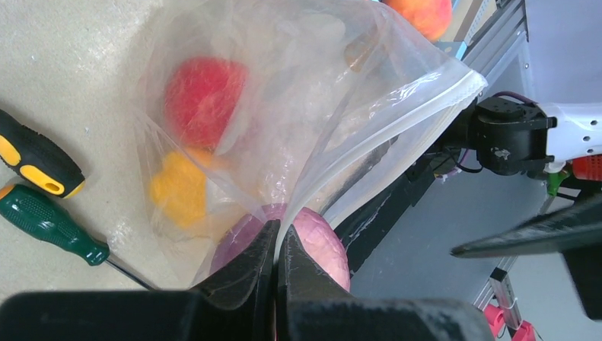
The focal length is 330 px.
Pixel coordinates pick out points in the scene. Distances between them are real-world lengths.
**What's the as-the-crow-flies distance from point (16, 246) to point (64, 204)?**
about 44 millimetres

**Range to point (65, 281)?**
about 269 millimetres

**Estimate depth: point (64, 204).**
about 255 millimetres

**Find the distance between point (152, 36) and the camera.**
about 268 millimetres

**How far is point (559, 7) from me, looking through this camera?**
about 555 millimetres

**Quick one: depth of point (418, 321)?**
about 32 millimetres

**From where this photo was taken, how far away is point (16, 246)?**
about 244 millimetres

**Please give distance of point (418, 321) from point (152, 36).**
about 298 millimetres

